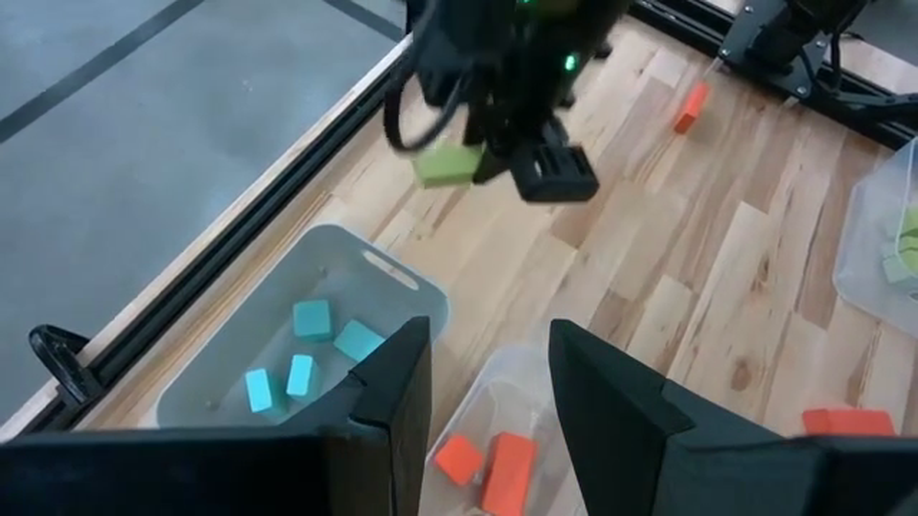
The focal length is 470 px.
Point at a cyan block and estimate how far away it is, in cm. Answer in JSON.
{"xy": [359, 341], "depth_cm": 41.2}
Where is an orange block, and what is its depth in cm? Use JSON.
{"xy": [508, 478], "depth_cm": 36.2}
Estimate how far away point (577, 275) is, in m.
0.481
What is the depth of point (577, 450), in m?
0.088
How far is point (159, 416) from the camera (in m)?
0.314
